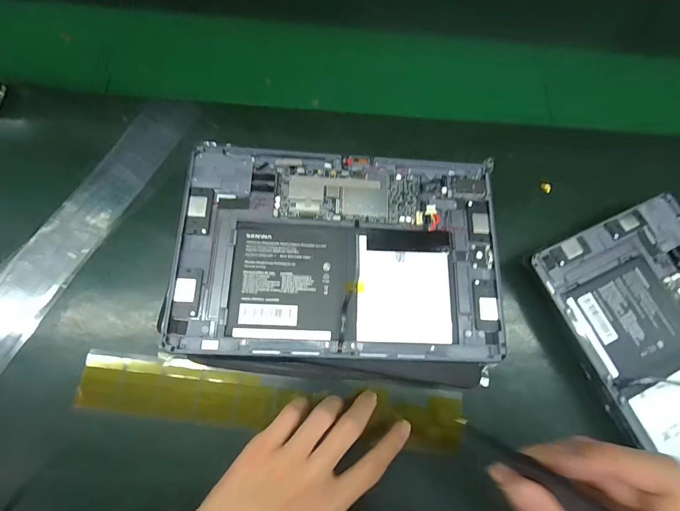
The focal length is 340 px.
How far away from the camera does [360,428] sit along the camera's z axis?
0.821ft

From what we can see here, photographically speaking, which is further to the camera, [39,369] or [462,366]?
[39,369]

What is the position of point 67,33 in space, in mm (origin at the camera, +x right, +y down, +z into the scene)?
(-313, -255, 395)

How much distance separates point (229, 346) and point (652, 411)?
512 mm

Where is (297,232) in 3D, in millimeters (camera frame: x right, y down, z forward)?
(-34, -19, 278)

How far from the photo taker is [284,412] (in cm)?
25.2

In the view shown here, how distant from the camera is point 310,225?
11.06 inches

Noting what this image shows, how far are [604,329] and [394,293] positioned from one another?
19.4cm

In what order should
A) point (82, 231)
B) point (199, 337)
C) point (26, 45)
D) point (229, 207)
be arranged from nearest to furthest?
point (199, 337)
point (229, 207)
point (82, 231)
point (26, 45)

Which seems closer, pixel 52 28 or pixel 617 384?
pixel 617 384

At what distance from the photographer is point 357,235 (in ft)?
0.920

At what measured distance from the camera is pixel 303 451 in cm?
23.4

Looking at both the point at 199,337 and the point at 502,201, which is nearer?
the point at 199,337

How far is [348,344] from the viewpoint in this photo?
25.7 centimetres

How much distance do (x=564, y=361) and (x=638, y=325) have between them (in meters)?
0.072

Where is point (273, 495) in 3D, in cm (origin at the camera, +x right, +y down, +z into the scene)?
(-4.2, 15.3, 22.0)

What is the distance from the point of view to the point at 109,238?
1.055ft

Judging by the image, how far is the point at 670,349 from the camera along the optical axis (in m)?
0.302

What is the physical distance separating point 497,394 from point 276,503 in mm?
204

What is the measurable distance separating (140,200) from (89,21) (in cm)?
25.6

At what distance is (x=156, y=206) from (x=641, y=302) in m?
0.462

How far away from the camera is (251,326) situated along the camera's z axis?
0.254 meters

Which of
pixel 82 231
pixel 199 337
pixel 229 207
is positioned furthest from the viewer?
pixel 82 231
